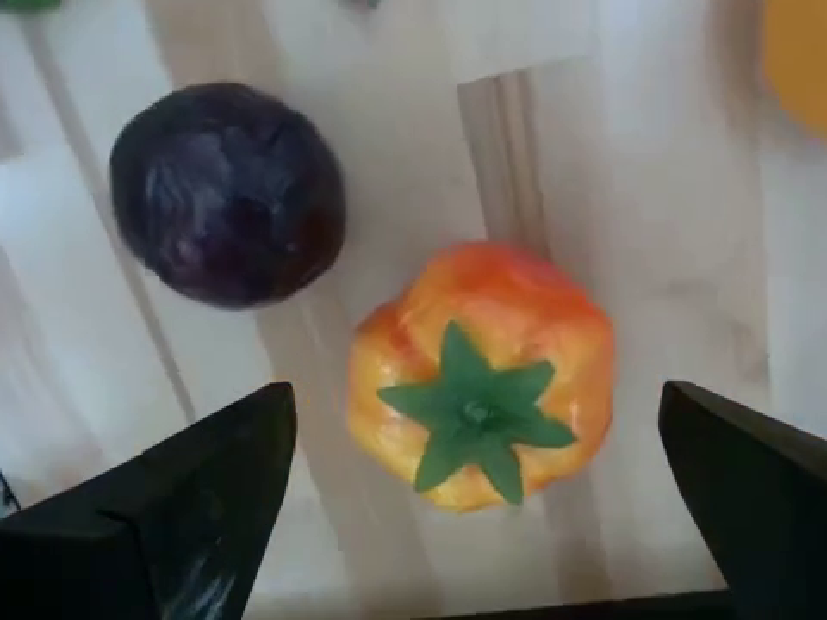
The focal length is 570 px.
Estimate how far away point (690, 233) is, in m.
0.179
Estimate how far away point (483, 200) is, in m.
0.182
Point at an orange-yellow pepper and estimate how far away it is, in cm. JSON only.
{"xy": [479, 390], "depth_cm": 14.0}
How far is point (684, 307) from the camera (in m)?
0.187
